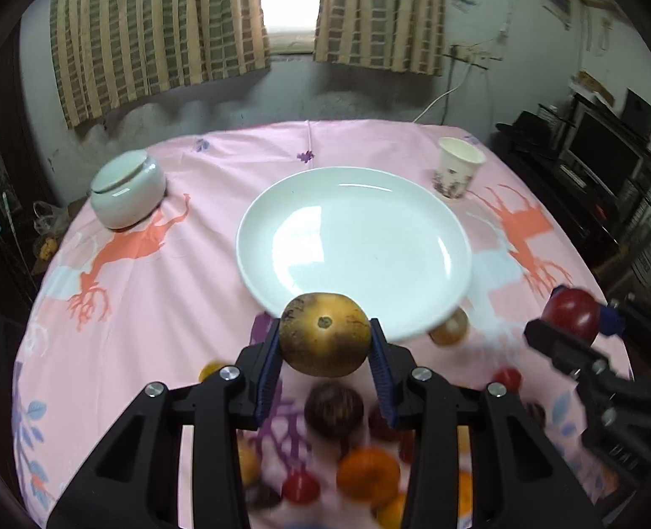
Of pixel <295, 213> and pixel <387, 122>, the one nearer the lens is pixel <295, 213>.
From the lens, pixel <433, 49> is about 59.5cm away.
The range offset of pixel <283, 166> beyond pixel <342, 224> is 7.5cm.
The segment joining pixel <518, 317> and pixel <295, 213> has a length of 30.0cm.
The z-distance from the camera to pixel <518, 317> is 23.1cm.
